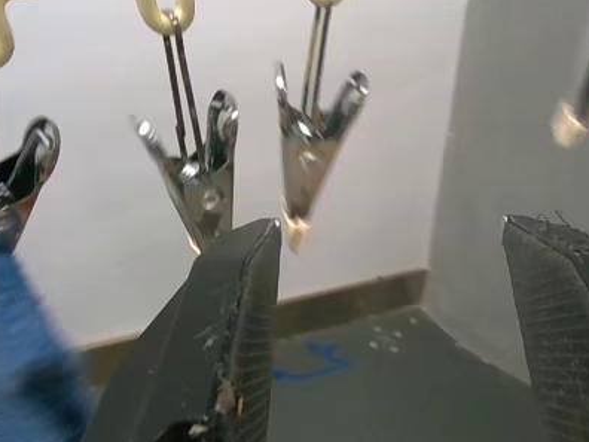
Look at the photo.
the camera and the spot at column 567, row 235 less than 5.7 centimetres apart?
no
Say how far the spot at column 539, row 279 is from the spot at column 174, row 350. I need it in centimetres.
5.4 centimetres
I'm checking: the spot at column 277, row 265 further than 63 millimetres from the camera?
yes
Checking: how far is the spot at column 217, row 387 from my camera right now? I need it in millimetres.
65 millimetres
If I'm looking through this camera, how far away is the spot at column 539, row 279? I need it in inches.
3.4 inches
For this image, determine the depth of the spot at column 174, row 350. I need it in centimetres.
7.0 centimetres
